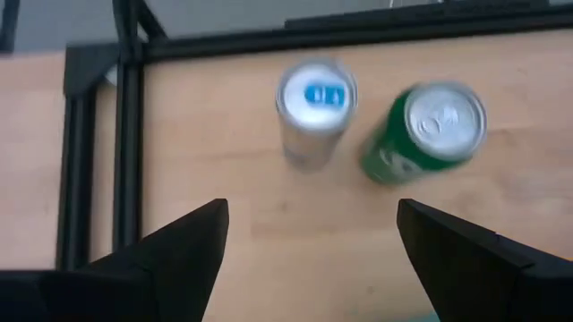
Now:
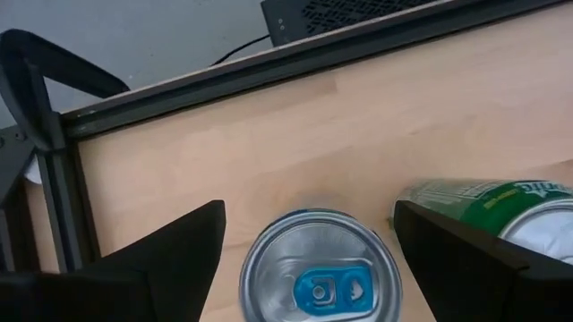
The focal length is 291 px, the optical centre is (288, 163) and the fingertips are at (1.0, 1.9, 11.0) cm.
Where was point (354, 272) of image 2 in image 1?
[336, 87]
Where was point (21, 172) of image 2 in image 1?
[103, 72]
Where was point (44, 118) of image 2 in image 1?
[132, 36]
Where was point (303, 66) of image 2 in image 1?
[318, 39]
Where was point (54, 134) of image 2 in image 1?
[136, 47]
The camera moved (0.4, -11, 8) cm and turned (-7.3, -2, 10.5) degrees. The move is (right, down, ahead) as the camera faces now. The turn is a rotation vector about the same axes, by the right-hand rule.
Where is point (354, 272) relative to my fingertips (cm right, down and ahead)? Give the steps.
Same point in image 1: (336, 87)
Lens distortion: small
Corrected for the turn = (336, 87) rotated by (7.3, 2, -10.5) degrees = (330, 36)
Disparity in y = 36 - 272 = -236 px
Pixels from centre = 36 - 163 = -127 px
Depth = (focal length * move down - pixels from centre * move ahead) / disparity = (291 * (-11) - (-127) * 8) / (-236) = (-3201 - (-1016)) / (-236) = -2185 / (-236) = 9.3 cm
Right of the camera = (x - centre x) * depth / focal length = (354 - 288) * 9.3 / 291 = 2.1 cm
Down from the camera = (y - centre y) * depth / focal length = (272 - 163) * 9.3 / 291 = 3.5 cm
Offset = (right, down, depth) - fingertips = (2.1, 3.5, 9.3) - (1.0, 1.9, 11.0) = (1.1, 1.6, -1.7) cm
Between the fingers? yes
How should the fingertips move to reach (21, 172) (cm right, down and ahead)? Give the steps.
Same point in image 1: (103, 72)
Lens distortion: small
Corrected for the turn = (103, 72) rotated by (7.3, 2, -10.5) degrees = (93, 68)
Disparity in y = 68 - 172 = -104 px
Pixels from centre = 68 - 163 = -95 px
Depth = (focal length * move down - pixels from centre * move ahead) / disparity = (291 * (-11) - (-95) * 8) / (-104) = (-3201 - (-760)) / (-104) = -2441 / (-104) = 23.5 cm
Right of the camera ~ -21.9 cm
Down from the camera ~ 0.7 cm
Offset = (right, down, depth) - fingertips = (-21.9, 0.7, 23.5) - (1.0, 1.9, 11.0) = (-22.9, -1.2, 12.5) cm
Between the fingers? no
